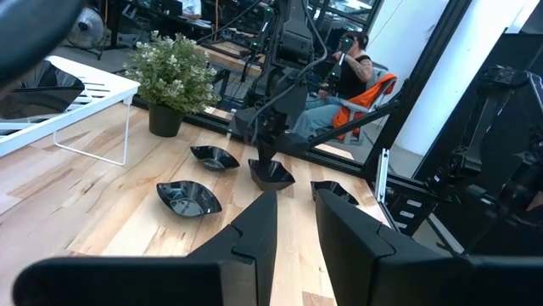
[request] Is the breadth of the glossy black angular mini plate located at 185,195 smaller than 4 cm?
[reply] no
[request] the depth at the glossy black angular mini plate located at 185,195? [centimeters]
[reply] ~44.9 cm
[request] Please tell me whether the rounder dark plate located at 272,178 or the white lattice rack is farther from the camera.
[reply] the rounder dark plate
